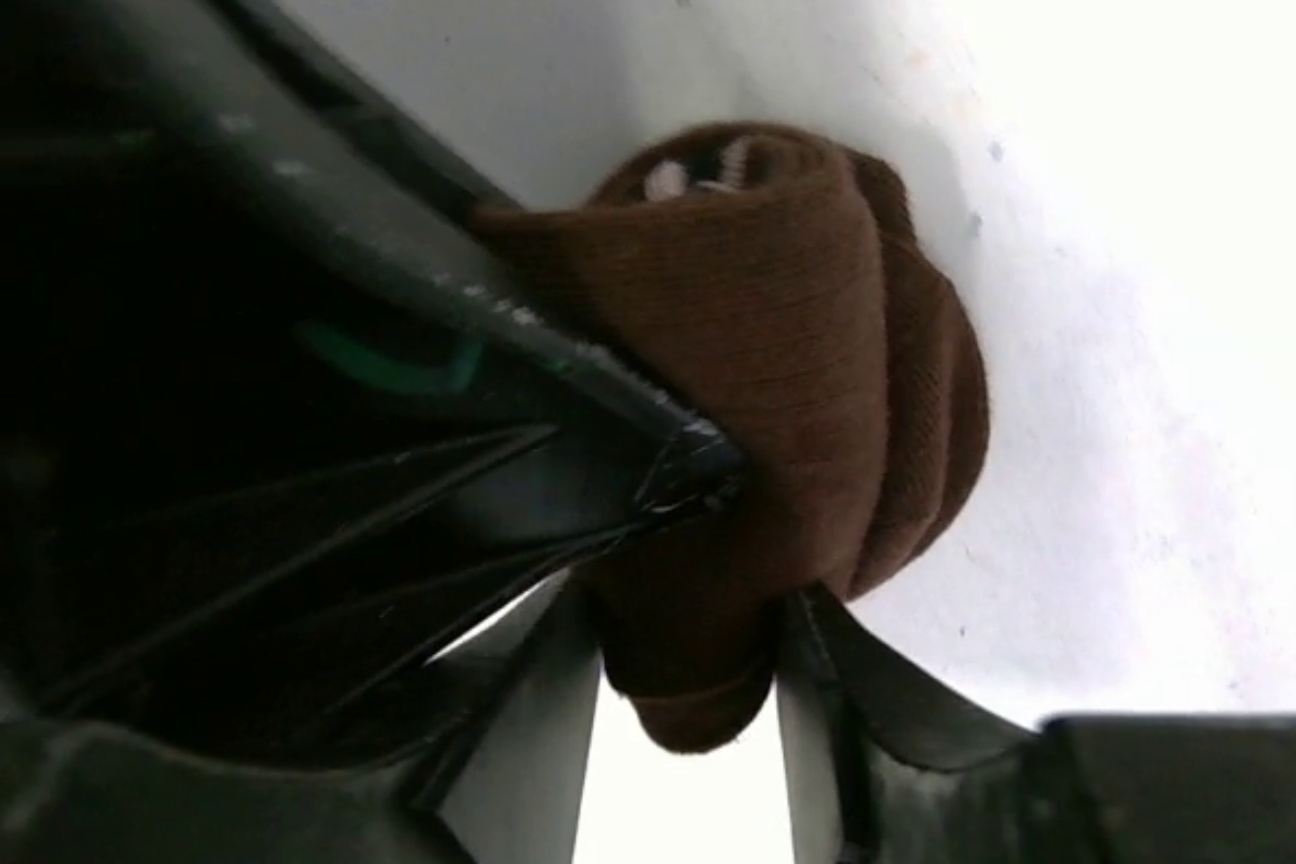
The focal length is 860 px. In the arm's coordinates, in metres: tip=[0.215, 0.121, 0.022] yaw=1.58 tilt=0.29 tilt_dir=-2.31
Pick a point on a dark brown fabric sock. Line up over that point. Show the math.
Dark brown fabric sock: pixel (749, 256)
Going straight down, the gripper lands at: (685, 571)
Offset right in the picture ≈ 0.015 m
Offset up in the picture ≈ 0.069 m
Picture right, in the arm's axes = (cos(yaw), sin(yaw)) = (cos(1.58), sin(1.58)) = (-0.009, 1.000)
Picture up, in the arm's axes = (-sin(yaw), cos(yaw)) = (-1.000, -0.009)
Move = offset right * picture right + offset up * picture up = 0.015 * (-0.009, 1.000) + 0.069 * (-1.000, -0.009) = (-0.069, 0.014) m
Target = tip + move = (0.215, 0.121) + (-0.069, 0.014) = (0.146, 0.135) m
Distance to move = sqrt((-0.069)^2 + 0.014^2) = 0.070 m
Lined up before the move (within 0.02 m)? 0.070 >= 0.02, so no
